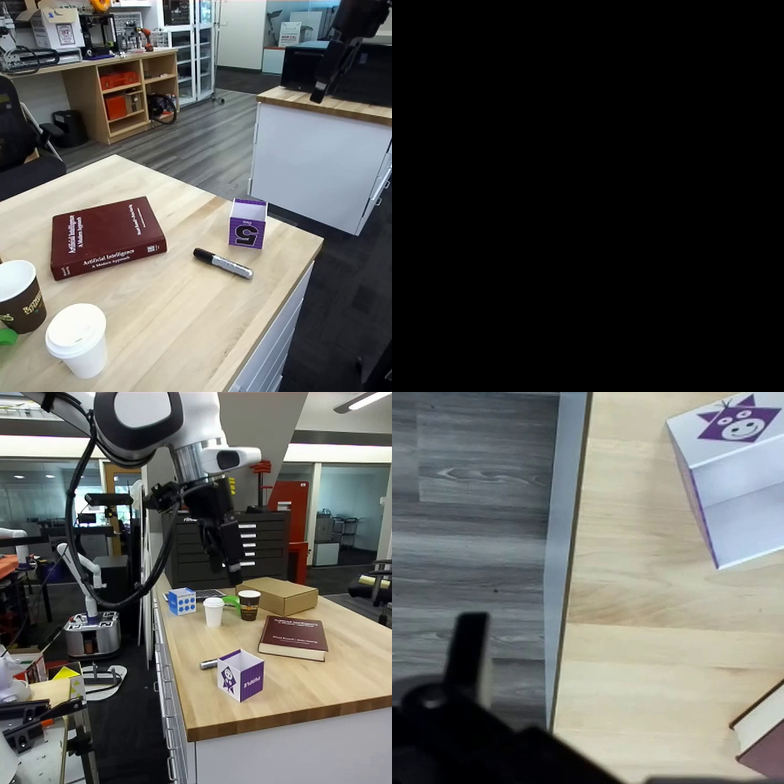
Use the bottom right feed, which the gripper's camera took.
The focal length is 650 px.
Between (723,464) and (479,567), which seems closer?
(723,464)

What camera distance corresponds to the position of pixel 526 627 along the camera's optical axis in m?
1.702

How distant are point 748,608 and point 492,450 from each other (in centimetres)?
96.2

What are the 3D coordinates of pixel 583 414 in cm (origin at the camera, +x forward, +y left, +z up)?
(47.5, 0.3, 12.8)

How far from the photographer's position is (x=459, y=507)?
58.33 inches

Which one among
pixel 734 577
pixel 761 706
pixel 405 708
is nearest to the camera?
pixel 405 708

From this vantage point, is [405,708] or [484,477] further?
[484,477]

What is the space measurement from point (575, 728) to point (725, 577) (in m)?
0.214

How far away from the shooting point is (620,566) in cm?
53.1

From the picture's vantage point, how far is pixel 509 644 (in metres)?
1.732

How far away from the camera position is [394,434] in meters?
1.365

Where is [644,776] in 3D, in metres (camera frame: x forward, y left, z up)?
(0.683, -0.057, -0.196)

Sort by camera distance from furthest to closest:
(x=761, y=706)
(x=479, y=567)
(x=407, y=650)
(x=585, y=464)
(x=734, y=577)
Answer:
(x=407, y=650) > (x=479, y=567) > (x=761, y=706) > (x=734, y=577) > (x=585, y=464)

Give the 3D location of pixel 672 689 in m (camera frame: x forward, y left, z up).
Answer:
(0.614, -0.079, -0.095)

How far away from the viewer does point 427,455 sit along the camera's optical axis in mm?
1398

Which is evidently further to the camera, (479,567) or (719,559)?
(479,567)

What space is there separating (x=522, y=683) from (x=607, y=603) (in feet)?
4.277

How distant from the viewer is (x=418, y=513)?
1.483 metres

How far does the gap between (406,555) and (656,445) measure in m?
1.179

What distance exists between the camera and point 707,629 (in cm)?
57.5

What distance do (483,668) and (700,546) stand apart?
0.414 m

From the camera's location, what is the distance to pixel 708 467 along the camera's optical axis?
1.590 feet

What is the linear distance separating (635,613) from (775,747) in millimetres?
196
